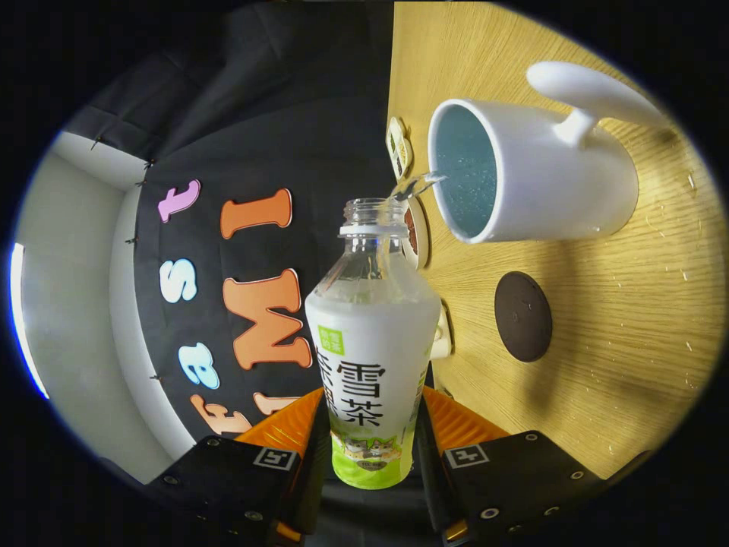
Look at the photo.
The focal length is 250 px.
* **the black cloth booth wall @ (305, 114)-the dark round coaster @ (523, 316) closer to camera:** The dark round coaster.
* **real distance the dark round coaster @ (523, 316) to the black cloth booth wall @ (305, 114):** 109.3 centimeters.
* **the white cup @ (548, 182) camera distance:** 6.1 centimeters.
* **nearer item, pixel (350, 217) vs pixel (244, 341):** Pixel (350, 217).
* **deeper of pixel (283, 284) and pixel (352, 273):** Pixel (283, 284).
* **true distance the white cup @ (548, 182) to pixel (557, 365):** 16.5 centimeters.
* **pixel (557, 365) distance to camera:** 13.6 centimeters.
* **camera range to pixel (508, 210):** 6.9 centimeters.
